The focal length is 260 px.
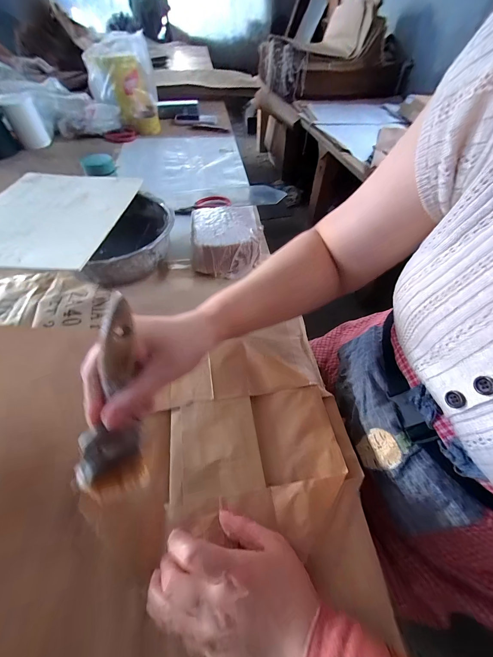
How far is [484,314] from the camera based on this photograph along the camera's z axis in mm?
177

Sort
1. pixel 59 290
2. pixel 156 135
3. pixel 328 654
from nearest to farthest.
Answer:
pixel 328 654
pixel 59 290
pixel 156 135

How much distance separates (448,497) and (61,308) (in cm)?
54.0

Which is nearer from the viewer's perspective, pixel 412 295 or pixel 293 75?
pixel 412 295

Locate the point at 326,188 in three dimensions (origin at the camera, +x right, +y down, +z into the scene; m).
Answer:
(0.426, -0.743, 1.362)

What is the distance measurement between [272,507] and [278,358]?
173 millimetres

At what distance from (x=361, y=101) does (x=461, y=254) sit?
2.015m

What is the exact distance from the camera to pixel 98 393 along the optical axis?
189mm

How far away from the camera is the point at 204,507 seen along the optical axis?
0.245 meters

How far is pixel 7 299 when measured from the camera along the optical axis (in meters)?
0.409

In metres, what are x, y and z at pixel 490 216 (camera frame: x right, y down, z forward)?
(0.163, -0.075, 0.172)

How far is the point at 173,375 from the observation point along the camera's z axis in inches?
8.19

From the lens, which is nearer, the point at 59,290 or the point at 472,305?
the point at 472,305

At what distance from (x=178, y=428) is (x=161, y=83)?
148.6 cm

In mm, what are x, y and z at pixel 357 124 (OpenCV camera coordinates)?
(610, -1127, 1413)

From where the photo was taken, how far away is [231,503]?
0.247 metres

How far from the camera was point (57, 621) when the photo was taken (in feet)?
0.636

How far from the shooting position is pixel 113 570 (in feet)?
0.717

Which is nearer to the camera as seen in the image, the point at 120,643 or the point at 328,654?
the point at 328,654

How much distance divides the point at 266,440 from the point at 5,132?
3.909 feet

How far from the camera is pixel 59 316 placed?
391 millimetres

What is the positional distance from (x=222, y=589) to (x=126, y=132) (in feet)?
3.993

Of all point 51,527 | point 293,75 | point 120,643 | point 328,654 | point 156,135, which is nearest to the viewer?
point 328,654
